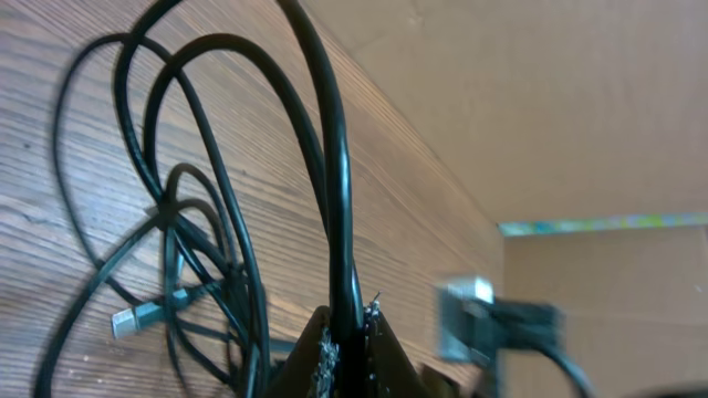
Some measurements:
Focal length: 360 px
Let me know the depth of point (656, 150). In inches, please.
24.7
Let me know the depth of point (600, 191). In inches, please.
30.4
Let me know the depth of point (679, 328). In inches, please.
29.0
Let me know the depth of point (547, 70). In inches, please.
20.6
Let me know the depth of point (94, 331). In inches, please.
10.1
Let me know the depth of point (24, 218). In inches, please.
9.3
Along the viewing direction, how far away is point (364, 178)? In inches, please.
21.4
